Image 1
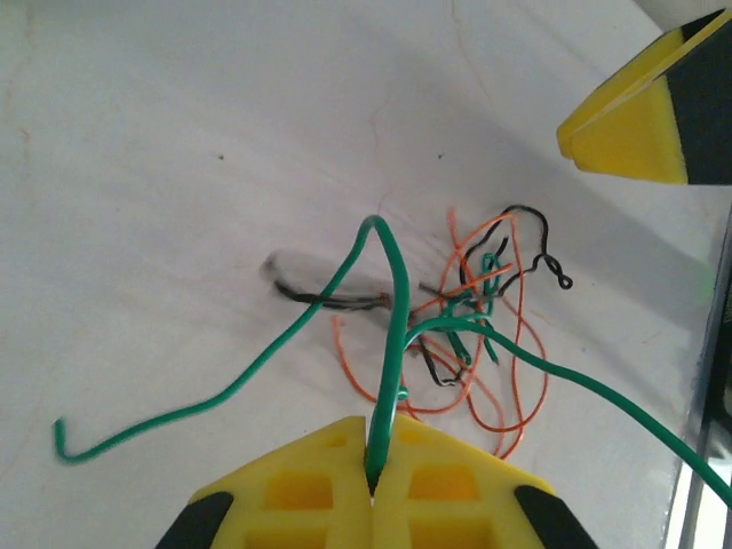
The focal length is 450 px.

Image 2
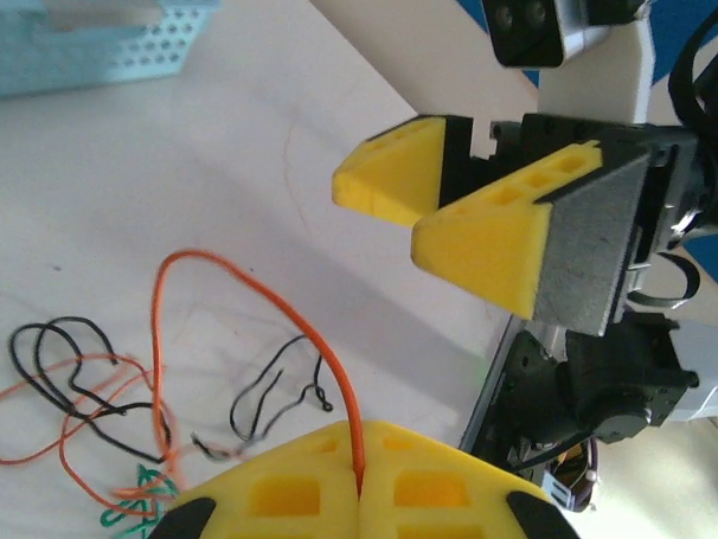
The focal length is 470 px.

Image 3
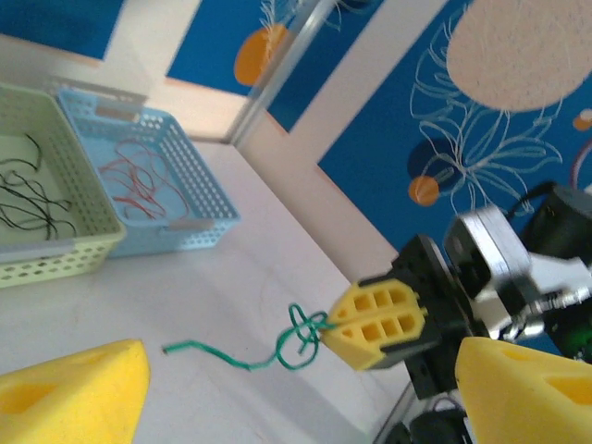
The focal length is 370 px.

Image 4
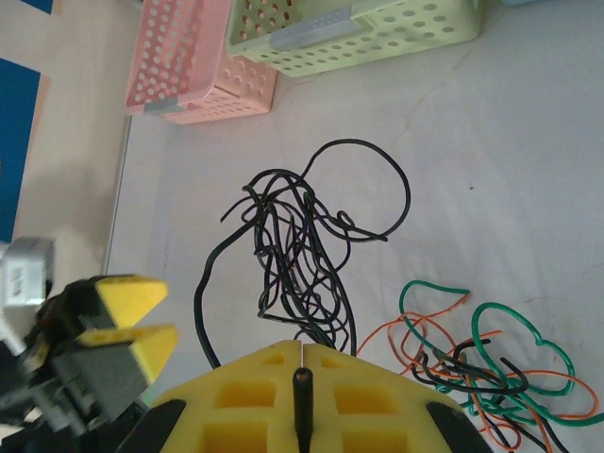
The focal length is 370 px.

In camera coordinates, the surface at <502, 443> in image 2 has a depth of 15.7 in.
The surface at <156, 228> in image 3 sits 19.2 in from the camera.
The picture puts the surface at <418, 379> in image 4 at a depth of 10.3 in.
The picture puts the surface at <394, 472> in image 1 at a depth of 2.7 in.
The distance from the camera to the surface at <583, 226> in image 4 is 8.3 in.
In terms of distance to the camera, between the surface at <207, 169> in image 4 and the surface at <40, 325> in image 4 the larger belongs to the surface at <207, 169> in image 4.
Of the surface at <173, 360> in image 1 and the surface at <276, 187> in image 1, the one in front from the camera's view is the surface at <173, 360> in image 1.
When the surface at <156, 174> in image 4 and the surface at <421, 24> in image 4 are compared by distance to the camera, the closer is the surface at <421, 24> in image 4.
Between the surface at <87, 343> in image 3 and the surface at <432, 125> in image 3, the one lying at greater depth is the surface at <432, 125> in image 3.
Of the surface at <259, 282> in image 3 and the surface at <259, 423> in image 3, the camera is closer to the surface at <259, 423> in image 3.
